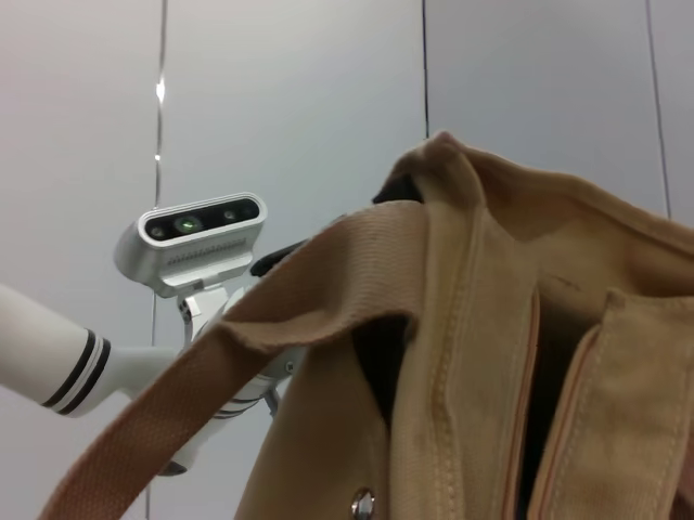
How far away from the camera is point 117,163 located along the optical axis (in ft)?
2.841

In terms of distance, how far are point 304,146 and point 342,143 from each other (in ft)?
0.183

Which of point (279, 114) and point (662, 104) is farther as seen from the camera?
point (279, 114)

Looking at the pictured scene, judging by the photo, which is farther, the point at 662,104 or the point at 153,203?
the point at 153,203

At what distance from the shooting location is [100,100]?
86.2 cm

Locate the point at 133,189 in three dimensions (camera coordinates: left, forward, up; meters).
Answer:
(0.290, 0.871, 0.095)

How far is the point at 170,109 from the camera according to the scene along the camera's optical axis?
2.833 feet

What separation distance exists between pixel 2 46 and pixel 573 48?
687mm

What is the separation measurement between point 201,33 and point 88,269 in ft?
1.126

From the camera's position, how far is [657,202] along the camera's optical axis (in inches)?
24.45

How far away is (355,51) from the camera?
94.6 cm

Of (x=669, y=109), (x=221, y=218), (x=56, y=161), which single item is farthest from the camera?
(x=56, y=161)

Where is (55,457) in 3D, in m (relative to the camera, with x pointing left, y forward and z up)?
(0.336, 0.748, -0.222)

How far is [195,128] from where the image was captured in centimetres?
86.9

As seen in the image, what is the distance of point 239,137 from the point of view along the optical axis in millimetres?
884

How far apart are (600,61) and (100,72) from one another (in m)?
0.612

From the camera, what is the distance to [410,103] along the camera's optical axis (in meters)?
0.964

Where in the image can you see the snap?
[363,504]

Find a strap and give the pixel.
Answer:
[272,326]
